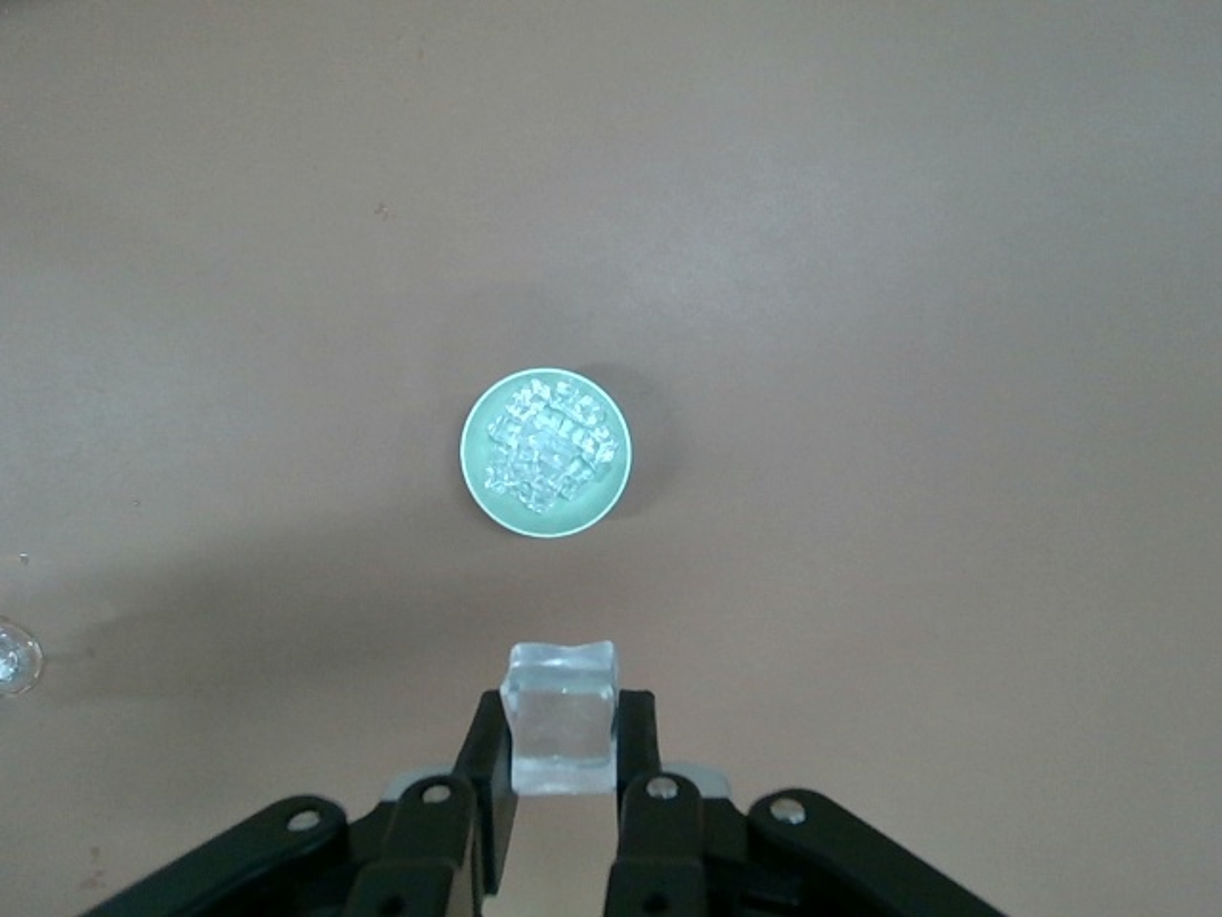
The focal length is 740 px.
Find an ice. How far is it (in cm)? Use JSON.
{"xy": [558, 688], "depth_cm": 14.7}
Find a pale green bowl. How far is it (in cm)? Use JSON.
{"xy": [569, 516], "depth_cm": 61.0}
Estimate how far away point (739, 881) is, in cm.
10.5
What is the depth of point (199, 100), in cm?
59.5
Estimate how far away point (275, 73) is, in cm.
59.2
